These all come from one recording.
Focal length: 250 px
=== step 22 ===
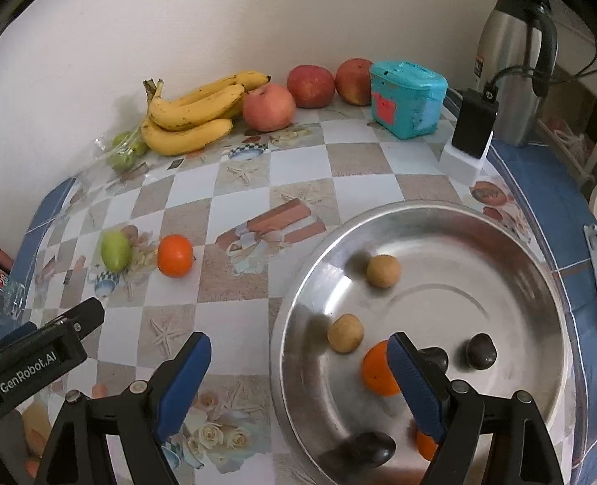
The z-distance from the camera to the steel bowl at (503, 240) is 16.1cm.
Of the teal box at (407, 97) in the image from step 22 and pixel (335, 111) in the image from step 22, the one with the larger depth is pixel (335, 111) in the image from step 22.
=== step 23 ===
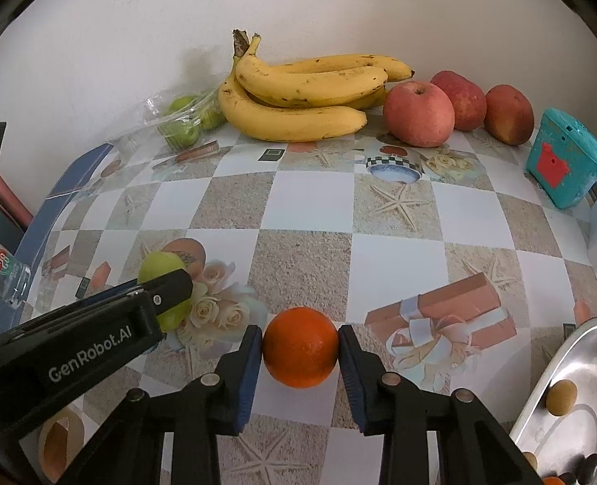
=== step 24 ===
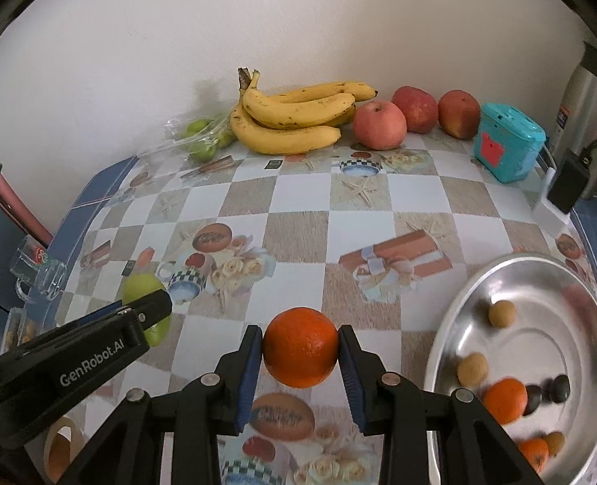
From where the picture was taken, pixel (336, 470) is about 12.3cm away.
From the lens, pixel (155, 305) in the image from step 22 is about 21.1cm away.
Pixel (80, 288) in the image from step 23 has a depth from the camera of 19.0cm.
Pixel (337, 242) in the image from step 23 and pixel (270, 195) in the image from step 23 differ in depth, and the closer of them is pixel (337, 242) in the image from step 23.
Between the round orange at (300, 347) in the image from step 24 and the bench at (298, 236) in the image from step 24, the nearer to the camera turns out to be the round orange.
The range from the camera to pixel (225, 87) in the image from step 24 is 39.7cm.
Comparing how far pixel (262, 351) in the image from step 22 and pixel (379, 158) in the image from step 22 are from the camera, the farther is pixel (379, 158) in the image from step 22.
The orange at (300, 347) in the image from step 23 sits 10.1cm from the camera.
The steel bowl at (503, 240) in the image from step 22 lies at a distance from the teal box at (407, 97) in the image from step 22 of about 18.2cm.
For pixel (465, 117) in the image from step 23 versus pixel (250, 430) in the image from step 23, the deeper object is pixel (465, 117) in the image from step 23.
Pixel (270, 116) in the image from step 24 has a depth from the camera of 31.3cm.
